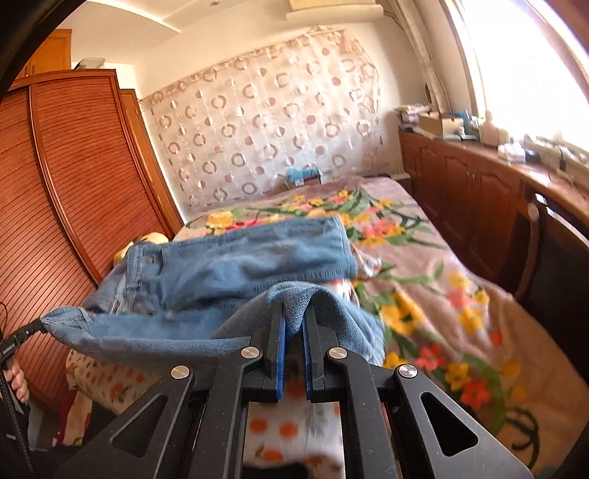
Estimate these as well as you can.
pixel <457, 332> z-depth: 42 cm
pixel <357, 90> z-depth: 159 cm
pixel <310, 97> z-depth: 168 cm
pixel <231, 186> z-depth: 217 cm
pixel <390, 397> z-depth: 6 cm
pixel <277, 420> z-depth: 18 cm
